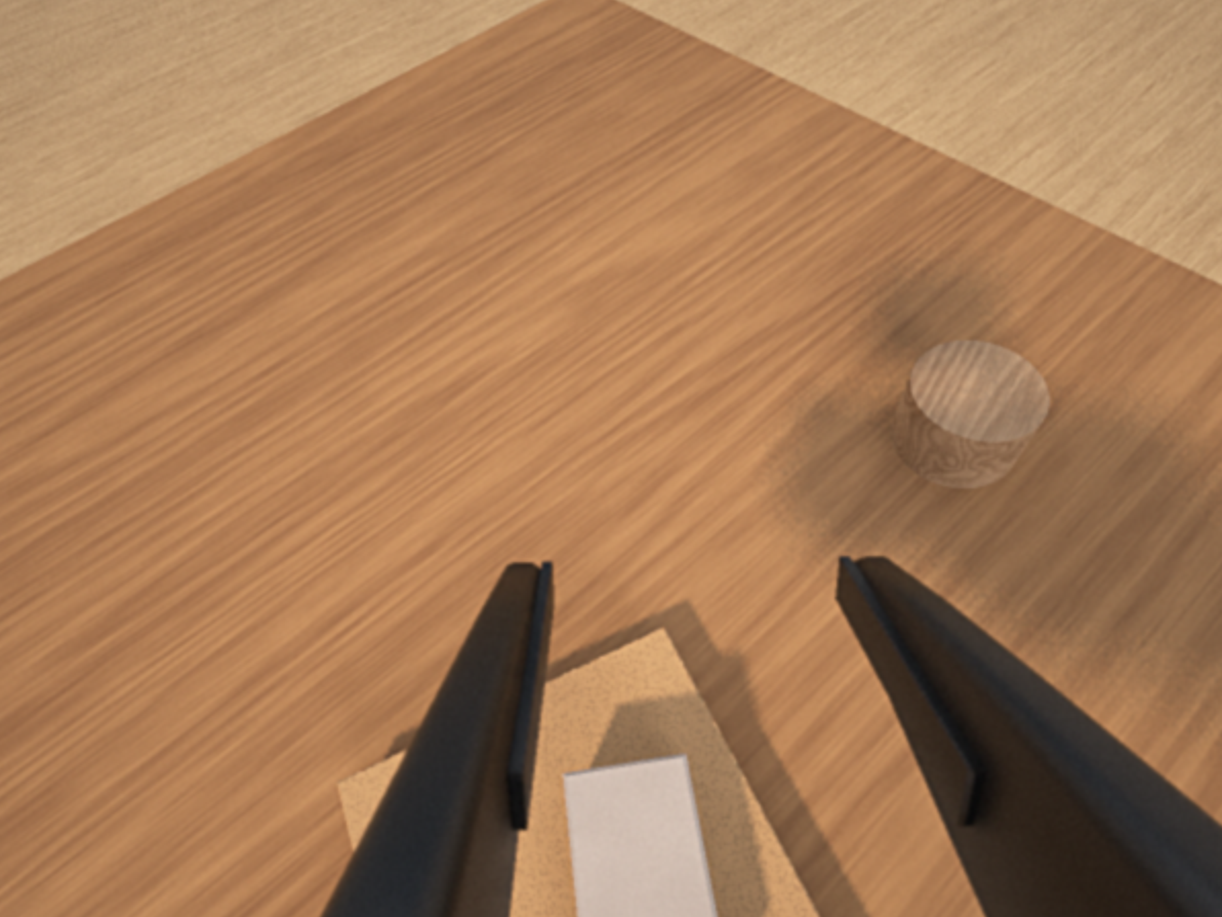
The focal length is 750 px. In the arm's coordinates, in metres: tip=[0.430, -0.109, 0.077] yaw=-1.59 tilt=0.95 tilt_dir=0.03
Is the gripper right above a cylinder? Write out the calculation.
Cylinder: pixel (968, 413)
Where the gripper would land if it went straight down: (685, 785)
Offset right in the picture ~ 0.120 m
Offset up in the picture ~ 0.139 m
Picture right, in the arm's axes = (cos(yaw), sin(yaw)) = (cos(-1.59), sin(-1.59)) = (-0.019, -1.000)
Picture up, in the arm's axes = (-sin(yaw), cos(yaw)) = (1.000, -0.019)
Move = offset right * picture right + offset up * picture up = 0.120 * (-0.019, -1.000) + 0.139 * (1.000, -0.019) = (0.137, -0.123) m
Target = tip + move = (0.430, -0.109) + (0.137, -0.123) = (0.567, -0.232) m
Length of the move = sqrt(0.137**2 + (-0.123)**2) = 0.184 m
Lined up (within 0.02 m)? 0.184 >= 0.02, so no
